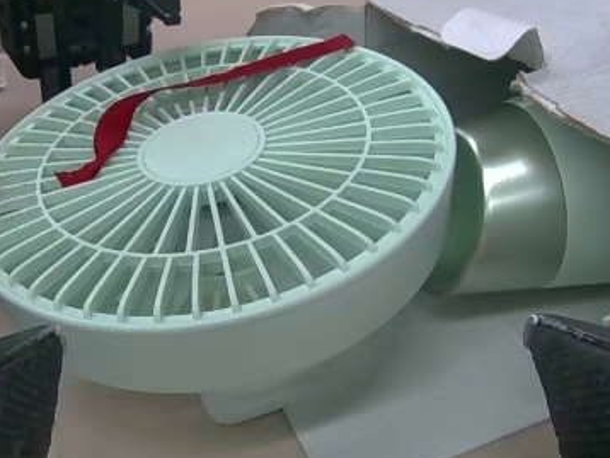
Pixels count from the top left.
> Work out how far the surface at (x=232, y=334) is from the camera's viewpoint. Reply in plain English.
In this image, the depth of the surface at (x=232, y=334) is roughly 5.6 inches.
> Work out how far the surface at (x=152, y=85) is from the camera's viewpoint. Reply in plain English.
In this image, the depth of the surface at (x=152, y=85) is roughly 8.8 inches.
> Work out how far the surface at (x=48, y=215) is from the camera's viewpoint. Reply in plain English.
In this image, the depth of the surface at (x=48, y=215) is roughly 6.9 inches.
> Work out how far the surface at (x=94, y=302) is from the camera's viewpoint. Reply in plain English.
In this image, the depth of the surface at (x=94, y=302) is roughly 5.8 inches.
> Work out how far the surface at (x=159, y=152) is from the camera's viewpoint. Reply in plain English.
In this image, the depth of the surface at (x=159, y=152) is roughly 7.6 inches.
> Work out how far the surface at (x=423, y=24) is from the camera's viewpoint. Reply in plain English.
In this image, the depth of the surface at (x=423, y=24) is roughly 9.2 inches.
